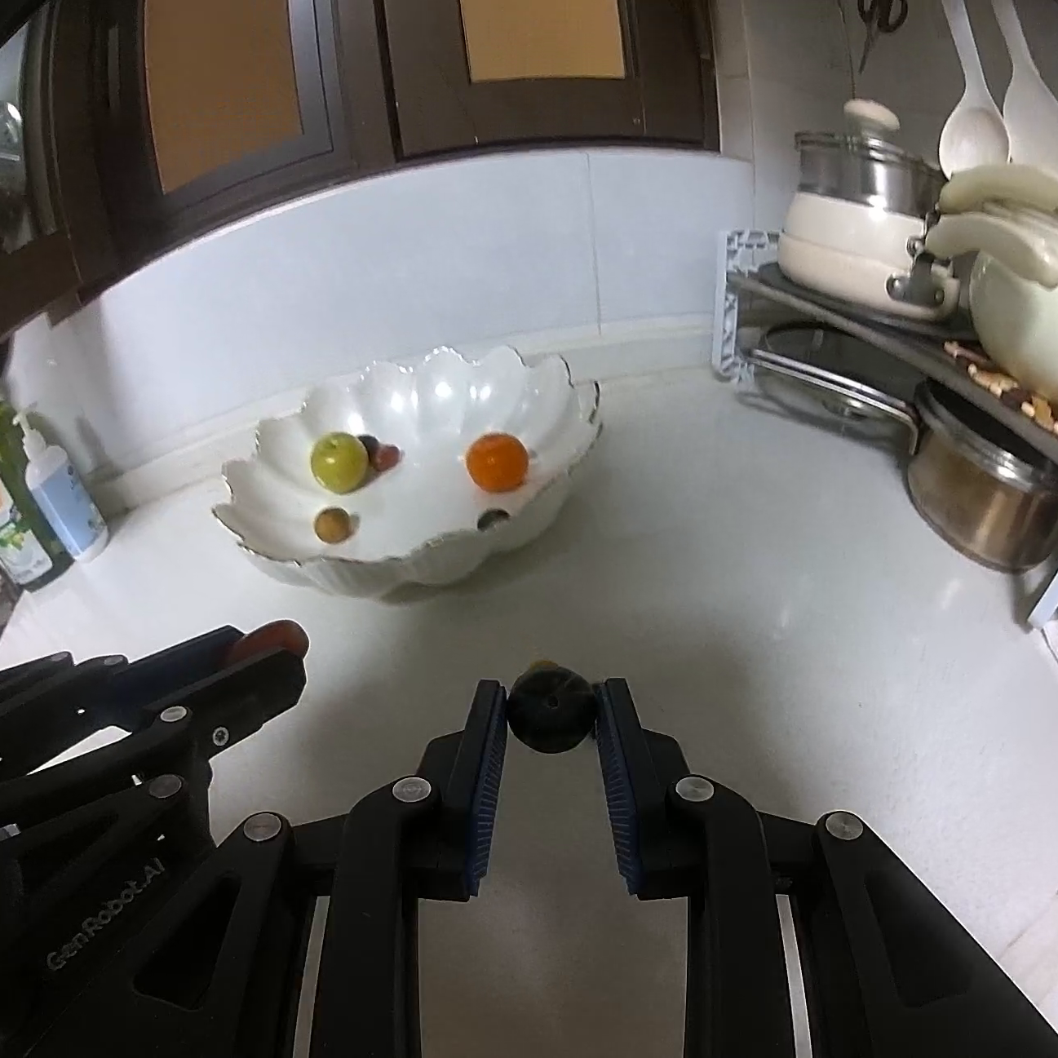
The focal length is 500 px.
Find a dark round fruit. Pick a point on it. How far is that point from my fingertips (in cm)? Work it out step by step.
Where the fingertips would meet: pixel (556, 697), depth ≈ 12.9 cm
Dark round fruit: pixel (550, 715), depth ≈ 11.6 cm
Ahead = object depth - fingertip depth = 11.6 - 12.9 = -1.3 cm
Right of the fingertips ≈ -0.1 cm
Down from the fingertips ≈ 0.1 cm
Distance = √(ahead² + right² + down²) = √((-1.3)² + (-0.1)² + 0.1²) = 1.3 cm
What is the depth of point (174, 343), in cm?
36.5
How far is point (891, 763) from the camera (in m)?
0.19
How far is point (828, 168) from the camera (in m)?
0.27
